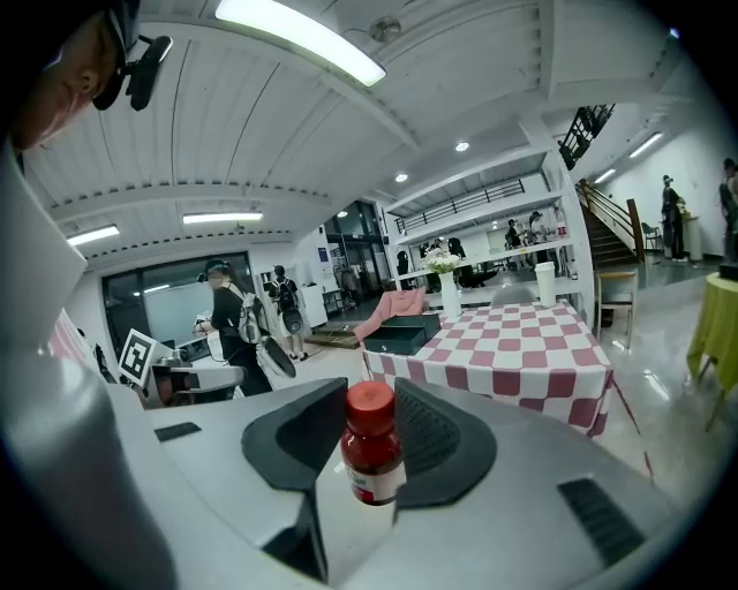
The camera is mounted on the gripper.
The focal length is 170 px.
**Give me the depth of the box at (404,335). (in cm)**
Depth: 74.5 centimetres.

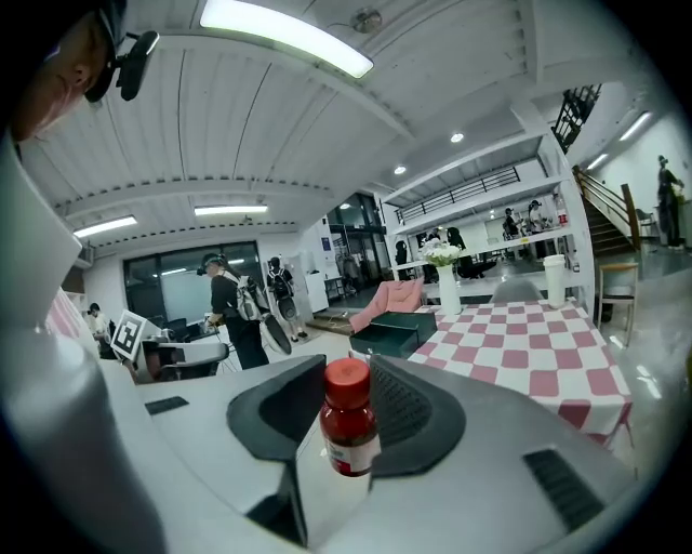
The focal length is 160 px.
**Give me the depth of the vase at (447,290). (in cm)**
Depth: 71.5 centimetres.

